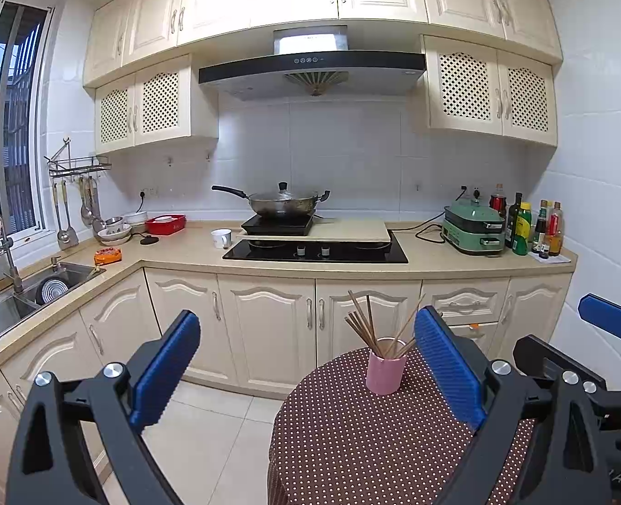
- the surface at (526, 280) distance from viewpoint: 92.8 cm
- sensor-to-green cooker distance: 104.1 cm
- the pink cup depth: 53.0 cm
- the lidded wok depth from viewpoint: 116.2 cm
